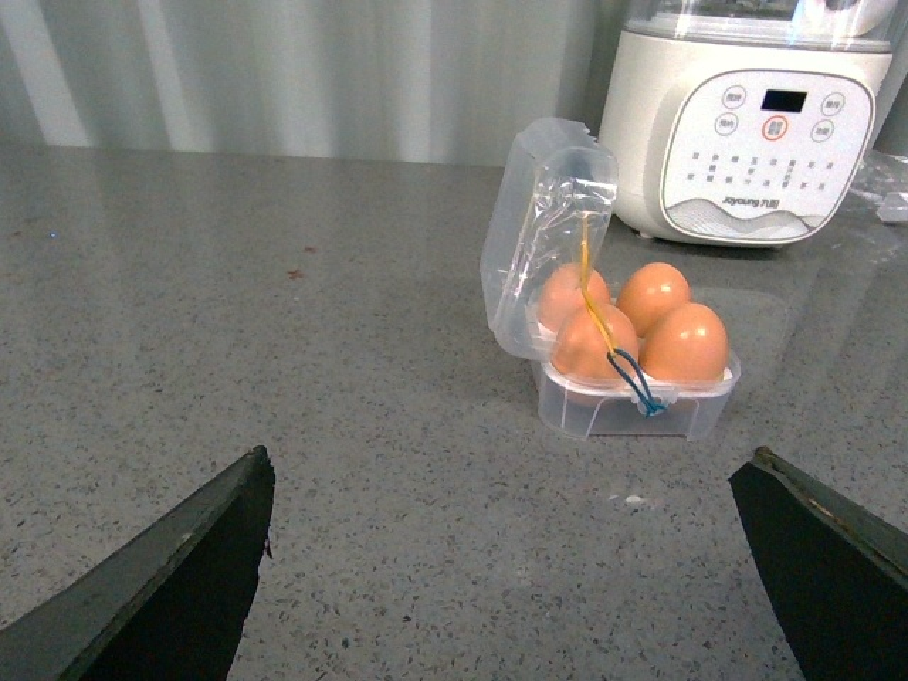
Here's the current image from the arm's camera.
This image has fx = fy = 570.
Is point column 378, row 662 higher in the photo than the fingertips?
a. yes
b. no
b
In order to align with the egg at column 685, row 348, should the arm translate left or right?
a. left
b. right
b
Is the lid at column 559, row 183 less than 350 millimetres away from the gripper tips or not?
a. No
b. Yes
b
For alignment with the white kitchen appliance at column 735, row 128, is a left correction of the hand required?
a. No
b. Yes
a
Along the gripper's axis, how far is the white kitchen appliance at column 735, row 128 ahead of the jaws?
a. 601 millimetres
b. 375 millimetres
b
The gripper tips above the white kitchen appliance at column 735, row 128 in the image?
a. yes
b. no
b
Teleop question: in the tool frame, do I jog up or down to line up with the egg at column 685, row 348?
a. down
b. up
a
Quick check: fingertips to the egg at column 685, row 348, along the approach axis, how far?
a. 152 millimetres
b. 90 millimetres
a
